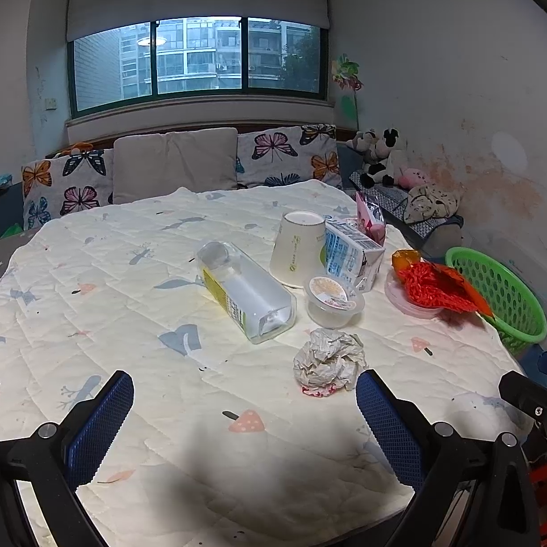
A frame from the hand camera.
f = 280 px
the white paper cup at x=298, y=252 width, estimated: 61 millimeters
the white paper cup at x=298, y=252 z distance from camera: 313 millimeters
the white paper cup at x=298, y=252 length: 97 millimeters
